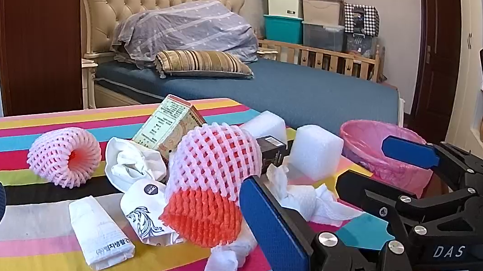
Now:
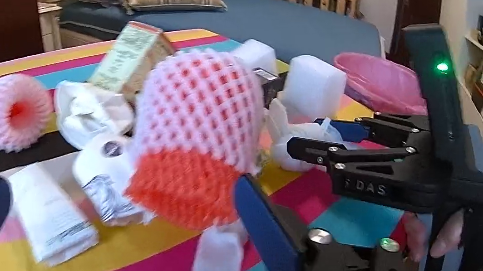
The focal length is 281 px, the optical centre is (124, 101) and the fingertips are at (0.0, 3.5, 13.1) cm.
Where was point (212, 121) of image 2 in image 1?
[222, 172]
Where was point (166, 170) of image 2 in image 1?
[189, 202]
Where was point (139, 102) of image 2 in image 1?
[172, 158]
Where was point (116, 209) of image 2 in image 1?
[151, 230]
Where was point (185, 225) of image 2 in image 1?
[199, 243]
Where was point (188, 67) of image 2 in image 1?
[209, 135]
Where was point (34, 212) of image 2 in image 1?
[88, 230]
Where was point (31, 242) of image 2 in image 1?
[82, 252]
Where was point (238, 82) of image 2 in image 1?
[242, 147]
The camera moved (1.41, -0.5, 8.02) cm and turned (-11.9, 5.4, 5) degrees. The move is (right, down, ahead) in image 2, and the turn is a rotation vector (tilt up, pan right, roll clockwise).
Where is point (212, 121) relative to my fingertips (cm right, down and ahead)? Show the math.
In image 1: (222, 172)
Lens distortion: too large to triangulate
Estimated depth ≈ 15.1 cm
Right of the camera ≈ 4.9 cm
Down from the camera ≈ 1.1 cm
Offset = (right, down, depth) - fingertips = (4.9, 1.1, 15.1) - (0.0, 3.5, 13.1) = (4.9, -2.4, 2.0) cm
Between the fingers? no
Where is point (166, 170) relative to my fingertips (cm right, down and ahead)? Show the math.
In image 1: (189, 202)
Lens distortion: too large to triangulate
Estimated depth ≈ 14.6 cm
Right of the camera = (x - centre x) · depth / focal length = (166 - 124) · 14.6 / 281 = 2.2 cm
Down from the camera = (y - centre y) · depth / focal length = (170 - 101) · 14.6 / 281 = 3.6 cm
Offset = (right, down, depth) - fingertips = (2.2, 3.6, 14.6) - (0.0, 3.5, 13.1) = (2.2, 0.1, 1.5) cm
Between the fingers? maybe
